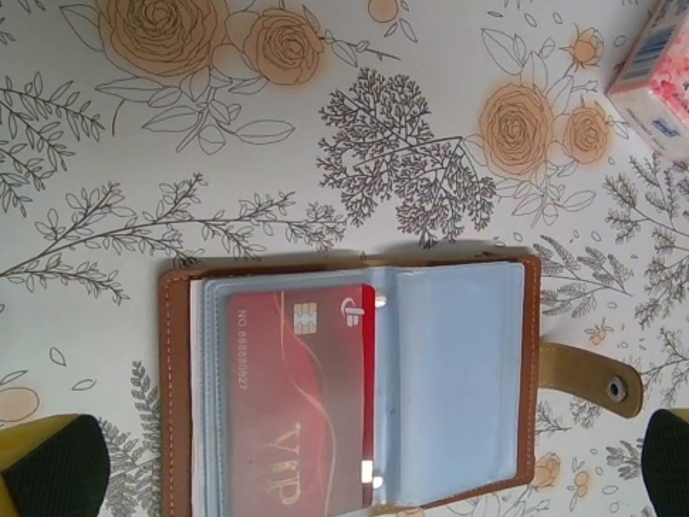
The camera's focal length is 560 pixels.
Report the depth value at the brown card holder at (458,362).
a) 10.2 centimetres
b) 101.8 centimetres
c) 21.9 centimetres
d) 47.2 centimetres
c
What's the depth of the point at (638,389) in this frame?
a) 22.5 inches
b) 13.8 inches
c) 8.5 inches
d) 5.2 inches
c
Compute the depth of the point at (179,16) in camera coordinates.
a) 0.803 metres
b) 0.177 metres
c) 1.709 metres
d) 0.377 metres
b
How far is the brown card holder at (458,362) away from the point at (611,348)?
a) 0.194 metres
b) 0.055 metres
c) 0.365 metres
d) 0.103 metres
d
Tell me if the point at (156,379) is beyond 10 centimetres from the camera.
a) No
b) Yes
b
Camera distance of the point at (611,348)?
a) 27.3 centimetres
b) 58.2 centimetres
a
